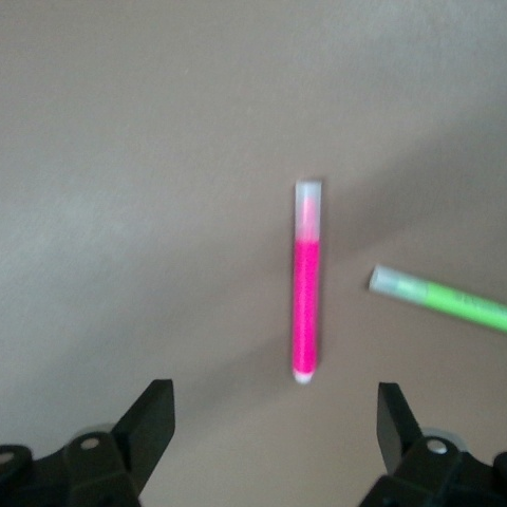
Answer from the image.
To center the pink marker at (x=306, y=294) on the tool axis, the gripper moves 1.4 centimeters to the right and 3.0 centimeters up.
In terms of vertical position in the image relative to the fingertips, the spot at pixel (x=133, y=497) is further down.
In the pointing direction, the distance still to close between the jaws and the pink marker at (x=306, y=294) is 10.1 centimeters.
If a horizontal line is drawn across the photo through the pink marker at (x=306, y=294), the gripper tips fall below it.
